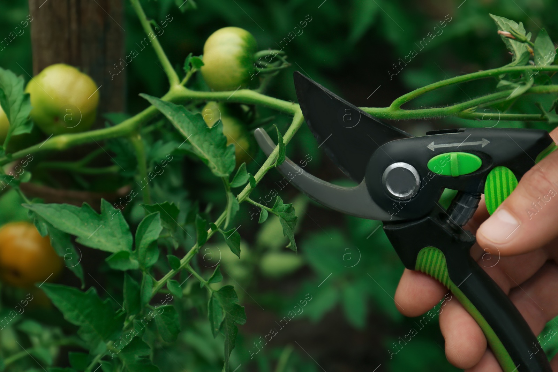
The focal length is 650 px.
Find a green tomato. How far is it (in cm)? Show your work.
Position in the image: (63, 100)
Edge pixels: (35, 76), (92, 124)
Span in pixels = sqrt((92 - 35)^2 + (124 - 76)^2) = 75 px
True span: about 4.3 cm
Depth = focal length * true span / span in pixels = 650 * 4.3 / 75 = 37.3 cm
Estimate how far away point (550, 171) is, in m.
0.317
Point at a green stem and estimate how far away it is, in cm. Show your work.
Position in the image: (240, 197)
Edge pixels: (155, 294), (303, 117)
Span in pixels = sqrt((303 - 155)^2 + (294 - 117)^2) = 231 px
True span: about 10.4 cm
Depth = focal length * true span / span in pixels = 650 * 10.4 / 231 = 29.3 cm
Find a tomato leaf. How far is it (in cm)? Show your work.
Position in the image: (89, 225)
Edge pixels: (24, 204), (131, 238)
Span in pixels = sqrt((131 - 24)^2 + (238 - 204)^2) = 112 px
True span: about 5.0 cm
Depth = focal length * true span / span in pixels = 650 * 5.0 / 112 = 29.0 cm
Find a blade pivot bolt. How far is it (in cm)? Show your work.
Position in the image: (401, 181)
Edge pixels: (385, 168), (415, 192)
Span in pixels = sqrt((415 - 385)^2 + (192 - 168)^2) = 38 px
True span: about 1.9 cm
Depth = focal length * true span / span in pixels = 650 * 1.9 / 38 = 32.5 cm
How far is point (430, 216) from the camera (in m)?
0.326
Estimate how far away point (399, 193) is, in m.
0.319
